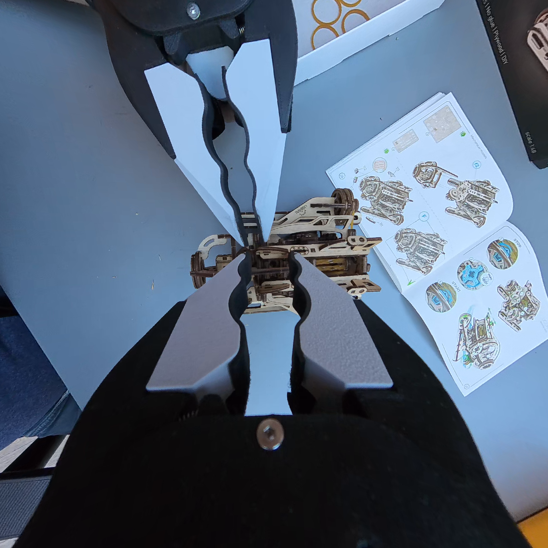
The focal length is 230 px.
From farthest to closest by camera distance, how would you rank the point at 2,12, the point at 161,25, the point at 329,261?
the point at 2,12 > the point at 329,261 > the point at 161,25

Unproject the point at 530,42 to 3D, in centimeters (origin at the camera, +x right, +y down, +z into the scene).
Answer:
(23.1, -20.8, 20.7)

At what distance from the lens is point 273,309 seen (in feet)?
0.647

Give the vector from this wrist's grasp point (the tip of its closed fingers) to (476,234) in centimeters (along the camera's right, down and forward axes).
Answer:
(22.0, -3.0, 9.4)

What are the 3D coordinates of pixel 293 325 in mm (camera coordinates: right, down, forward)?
(21, 56, 249)

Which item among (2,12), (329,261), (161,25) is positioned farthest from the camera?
(2,12)

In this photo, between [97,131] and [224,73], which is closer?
[224,73]

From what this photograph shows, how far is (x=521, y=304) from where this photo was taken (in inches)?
10.37

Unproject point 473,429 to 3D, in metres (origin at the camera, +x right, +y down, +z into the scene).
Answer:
(0.241, 0.187, 0.277)

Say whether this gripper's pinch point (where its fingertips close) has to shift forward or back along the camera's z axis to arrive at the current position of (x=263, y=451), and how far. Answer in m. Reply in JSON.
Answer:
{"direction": "back", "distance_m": 0.105}

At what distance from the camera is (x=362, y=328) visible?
81 mm

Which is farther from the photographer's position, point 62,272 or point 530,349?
point 530,349

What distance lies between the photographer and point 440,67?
23.2 cm

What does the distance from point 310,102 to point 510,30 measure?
0.194 m

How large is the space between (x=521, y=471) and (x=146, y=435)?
1.517 feet

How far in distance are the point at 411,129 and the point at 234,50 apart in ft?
0.651

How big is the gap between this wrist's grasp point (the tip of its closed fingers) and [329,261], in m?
0.052

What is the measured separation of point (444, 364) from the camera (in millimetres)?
266

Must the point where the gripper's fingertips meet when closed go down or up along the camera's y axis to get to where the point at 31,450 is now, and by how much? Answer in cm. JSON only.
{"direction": "down", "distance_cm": 32.2}

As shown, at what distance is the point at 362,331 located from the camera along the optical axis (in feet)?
0.263

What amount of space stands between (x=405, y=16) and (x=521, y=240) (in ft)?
0.831

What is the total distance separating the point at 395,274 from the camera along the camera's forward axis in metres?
0.247

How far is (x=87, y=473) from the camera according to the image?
1.88 inches

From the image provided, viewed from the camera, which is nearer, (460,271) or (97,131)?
(97,131)

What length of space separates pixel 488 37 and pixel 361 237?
0.892ft

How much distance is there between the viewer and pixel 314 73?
218 millimetres

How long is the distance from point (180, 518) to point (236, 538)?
0.034 ft
